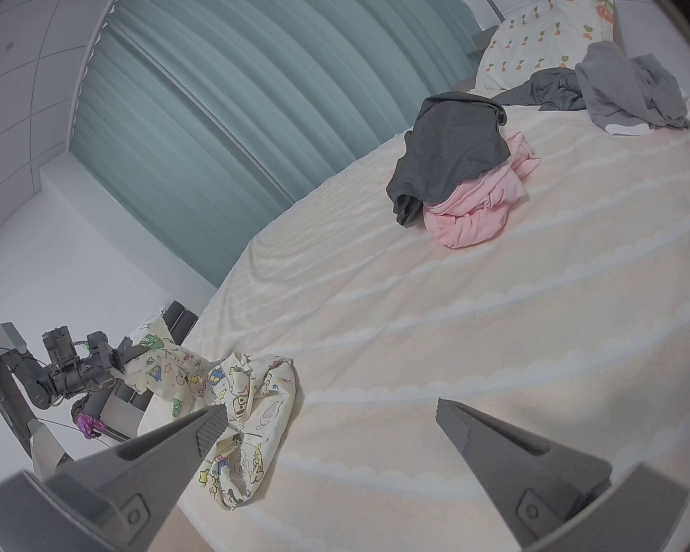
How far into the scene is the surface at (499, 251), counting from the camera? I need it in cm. Around 22.2 cm.
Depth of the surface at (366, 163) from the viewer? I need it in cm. Around 92.3 cm.
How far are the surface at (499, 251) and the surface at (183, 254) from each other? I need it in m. Around 2.789 m.
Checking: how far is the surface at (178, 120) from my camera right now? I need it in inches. Around 47.9 in.
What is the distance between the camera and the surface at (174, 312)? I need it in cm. Around 199.6 cm.
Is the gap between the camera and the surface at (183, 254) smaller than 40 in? No.
